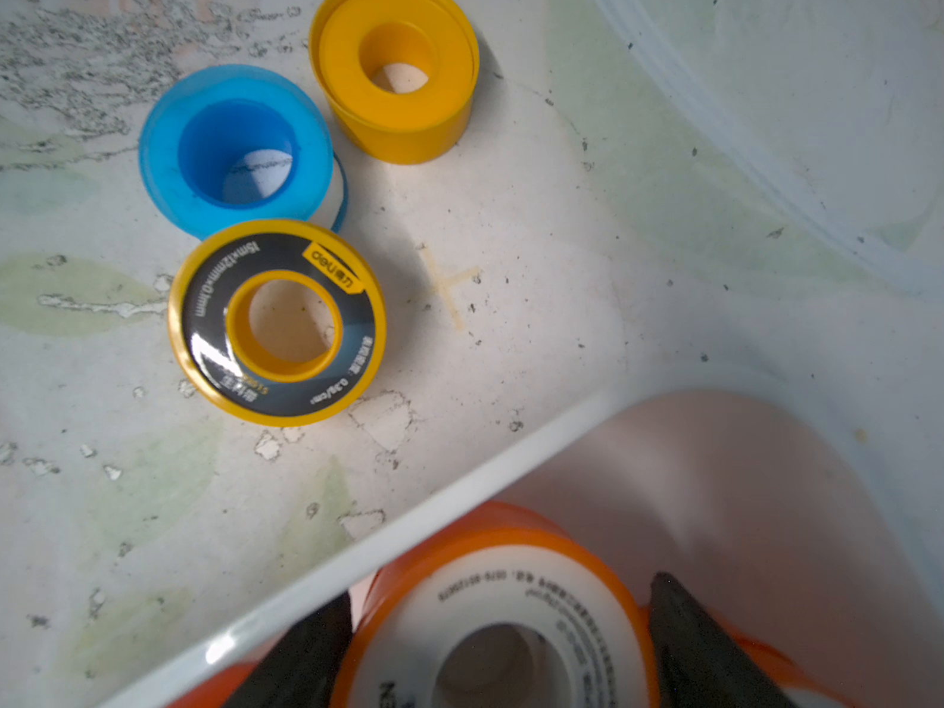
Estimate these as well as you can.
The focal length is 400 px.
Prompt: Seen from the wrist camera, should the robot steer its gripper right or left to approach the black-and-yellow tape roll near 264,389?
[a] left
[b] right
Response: [a] left

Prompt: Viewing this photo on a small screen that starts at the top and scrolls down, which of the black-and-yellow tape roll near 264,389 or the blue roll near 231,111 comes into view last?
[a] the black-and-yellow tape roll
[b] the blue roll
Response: [a] the black-and-yellow tape roll

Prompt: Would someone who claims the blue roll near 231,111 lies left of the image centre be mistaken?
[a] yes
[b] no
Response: [b] no

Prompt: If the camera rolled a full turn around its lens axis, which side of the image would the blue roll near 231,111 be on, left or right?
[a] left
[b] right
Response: [a] left

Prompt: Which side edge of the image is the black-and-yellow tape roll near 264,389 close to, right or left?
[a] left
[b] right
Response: [a] left

